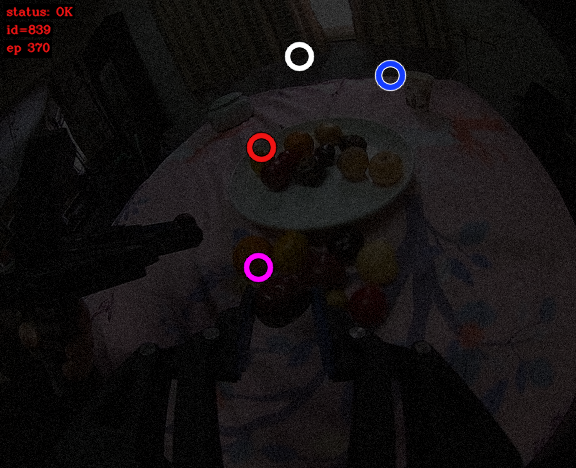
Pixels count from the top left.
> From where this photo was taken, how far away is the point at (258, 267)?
About 21.1cm
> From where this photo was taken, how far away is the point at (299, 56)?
About 81.0cm
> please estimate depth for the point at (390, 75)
About 80.8cm
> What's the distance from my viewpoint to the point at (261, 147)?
About 35.7cm
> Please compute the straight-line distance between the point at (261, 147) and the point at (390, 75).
About 98.3cm
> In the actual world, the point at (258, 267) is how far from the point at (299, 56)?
About 107.8cm
